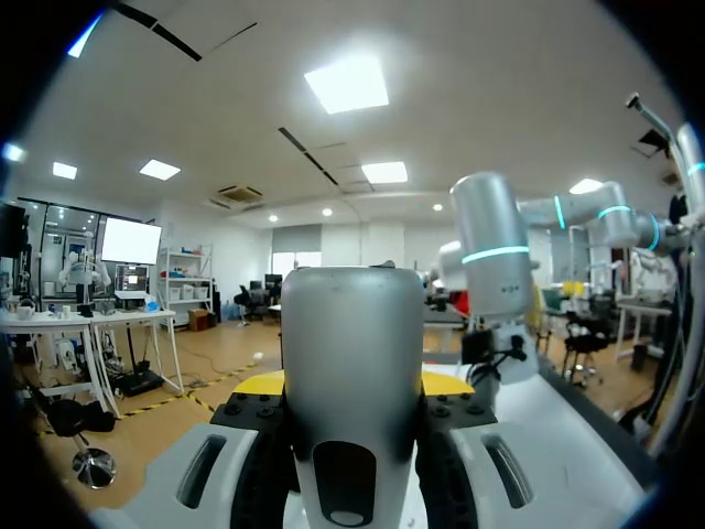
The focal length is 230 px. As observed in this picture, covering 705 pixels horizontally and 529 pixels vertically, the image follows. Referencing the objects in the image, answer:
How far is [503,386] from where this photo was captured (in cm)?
45.7

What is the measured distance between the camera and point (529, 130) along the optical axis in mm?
1679

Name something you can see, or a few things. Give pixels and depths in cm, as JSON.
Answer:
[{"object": "grey probe", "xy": [353, 331], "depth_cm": 7.5}]

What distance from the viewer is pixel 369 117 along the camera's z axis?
197.3cm

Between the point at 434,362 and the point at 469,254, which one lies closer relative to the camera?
the point at 469,254

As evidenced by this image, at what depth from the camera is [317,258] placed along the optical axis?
5490 mm

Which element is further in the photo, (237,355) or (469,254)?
(237,355)

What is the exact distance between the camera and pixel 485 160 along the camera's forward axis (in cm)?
255.3

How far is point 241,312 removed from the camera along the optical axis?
191.84 inches

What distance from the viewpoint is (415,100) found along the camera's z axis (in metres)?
1.673

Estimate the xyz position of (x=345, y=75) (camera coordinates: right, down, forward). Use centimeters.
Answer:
(-9.7, -150.9, 131.0)

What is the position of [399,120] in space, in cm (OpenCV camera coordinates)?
(42.2, -156.0, 200.3)

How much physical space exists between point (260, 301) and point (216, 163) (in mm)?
3121

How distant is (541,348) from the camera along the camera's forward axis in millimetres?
2269

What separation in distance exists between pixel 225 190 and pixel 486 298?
433.4cm

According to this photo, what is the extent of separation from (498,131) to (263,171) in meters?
3.151

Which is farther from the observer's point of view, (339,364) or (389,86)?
(389,86)

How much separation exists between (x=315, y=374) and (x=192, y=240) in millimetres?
5201
